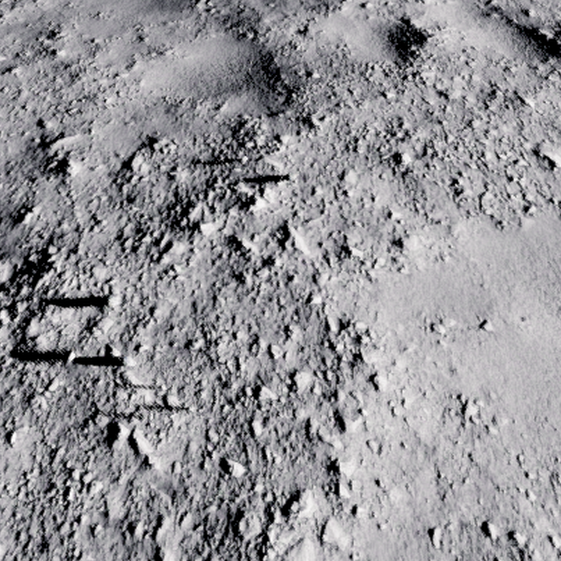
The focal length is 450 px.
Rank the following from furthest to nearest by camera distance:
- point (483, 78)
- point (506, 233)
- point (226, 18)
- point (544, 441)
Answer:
1. point (226, 18)
2. point (483, 78)
3. point (506, 233)
4. point (544, 441)

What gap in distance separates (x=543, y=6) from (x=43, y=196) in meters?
4.23

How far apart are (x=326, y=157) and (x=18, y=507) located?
208cm

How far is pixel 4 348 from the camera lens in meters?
1.71

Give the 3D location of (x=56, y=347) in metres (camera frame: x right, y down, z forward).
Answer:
(-0.90, 0.26, 1.73)

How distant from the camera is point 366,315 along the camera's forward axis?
6.25 feet

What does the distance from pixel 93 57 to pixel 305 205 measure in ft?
6.66

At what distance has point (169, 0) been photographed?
3.56 metres

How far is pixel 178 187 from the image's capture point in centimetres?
228

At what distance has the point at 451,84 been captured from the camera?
9.81ft

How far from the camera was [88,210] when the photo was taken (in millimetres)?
2153

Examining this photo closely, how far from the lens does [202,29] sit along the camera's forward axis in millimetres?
3283

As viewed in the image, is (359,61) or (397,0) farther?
(397,0)

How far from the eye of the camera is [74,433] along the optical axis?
5.09 ft

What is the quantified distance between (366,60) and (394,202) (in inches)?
55.3

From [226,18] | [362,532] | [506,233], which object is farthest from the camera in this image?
[226,18]

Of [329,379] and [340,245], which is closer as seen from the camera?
[329,379]

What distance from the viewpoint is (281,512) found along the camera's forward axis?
1466 mm

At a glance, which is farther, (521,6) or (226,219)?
(521,6)

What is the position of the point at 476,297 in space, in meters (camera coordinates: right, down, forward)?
(0.84, 0.06, 2.01)

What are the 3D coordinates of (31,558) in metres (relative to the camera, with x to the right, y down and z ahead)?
(-0.75, 0.83, 1.34)

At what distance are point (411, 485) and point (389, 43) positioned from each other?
2.98 m

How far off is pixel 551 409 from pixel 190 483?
1.33 metres
